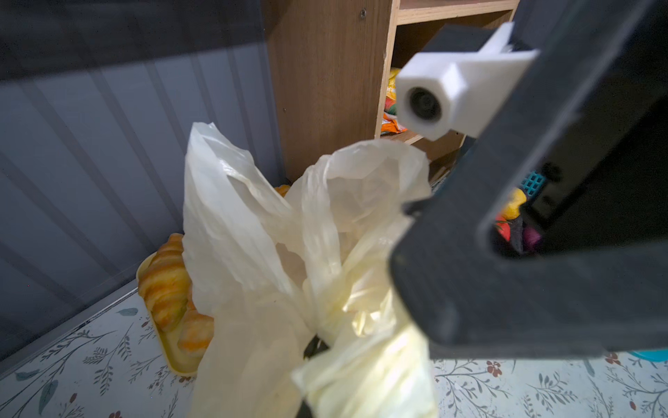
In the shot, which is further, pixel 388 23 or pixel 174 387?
pixel 174 387

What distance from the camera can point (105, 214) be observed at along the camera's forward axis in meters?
0.337

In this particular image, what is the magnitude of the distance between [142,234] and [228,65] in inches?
11.61

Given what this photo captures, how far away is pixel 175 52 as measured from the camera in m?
0.318

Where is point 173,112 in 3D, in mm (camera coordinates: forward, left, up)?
(346, 238, 134)

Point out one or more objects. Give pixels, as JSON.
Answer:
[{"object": "film", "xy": [289, 224]}]

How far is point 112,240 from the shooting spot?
1.177ft

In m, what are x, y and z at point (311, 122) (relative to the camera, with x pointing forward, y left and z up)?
(0.399, 0.039, 0.137)

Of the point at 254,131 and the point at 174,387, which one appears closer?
the point at 174,387

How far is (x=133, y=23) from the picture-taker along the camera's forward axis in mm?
278

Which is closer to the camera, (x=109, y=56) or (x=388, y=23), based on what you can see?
(x=388, y=23)

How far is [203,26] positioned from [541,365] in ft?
2.067

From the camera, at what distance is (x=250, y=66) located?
40.2cm

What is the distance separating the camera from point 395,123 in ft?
1.191

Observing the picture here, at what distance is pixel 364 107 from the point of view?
0.966 feet

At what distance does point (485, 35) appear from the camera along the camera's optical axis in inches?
3.07

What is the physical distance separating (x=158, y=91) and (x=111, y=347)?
0.330m

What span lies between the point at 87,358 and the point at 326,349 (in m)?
0.415
